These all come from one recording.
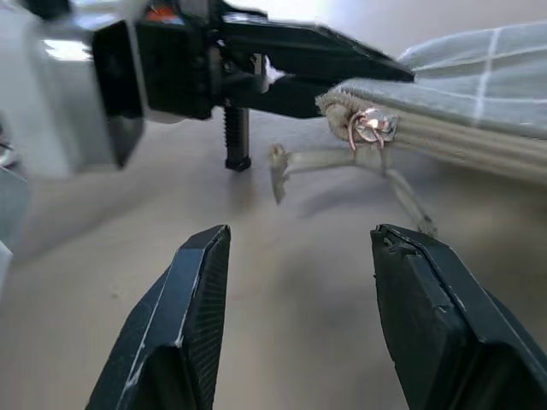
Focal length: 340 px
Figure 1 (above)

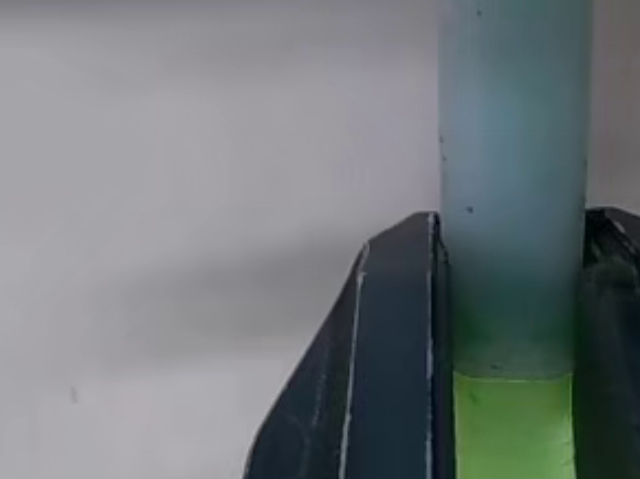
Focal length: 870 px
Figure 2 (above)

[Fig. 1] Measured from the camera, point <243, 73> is 17.1 centimeters away.
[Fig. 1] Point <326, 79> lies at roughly 12.6 centimeters from the camera.
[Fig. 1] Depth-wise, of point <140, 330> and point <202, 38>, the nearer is point <140, 330>.
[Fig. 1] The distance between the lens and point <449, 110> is 10.8 centimeters.
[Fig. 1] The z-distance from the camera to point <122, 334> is 6.1 centimeters.
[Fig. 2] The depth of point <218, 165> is 11.5 centimeters.
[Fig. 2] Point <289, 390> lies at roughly 6.9 centimeters from the camera.
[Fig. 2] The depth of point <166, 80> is 11.2 centimeters.
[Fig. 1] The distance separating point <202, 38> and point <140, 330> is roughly 10.6 centimeters.
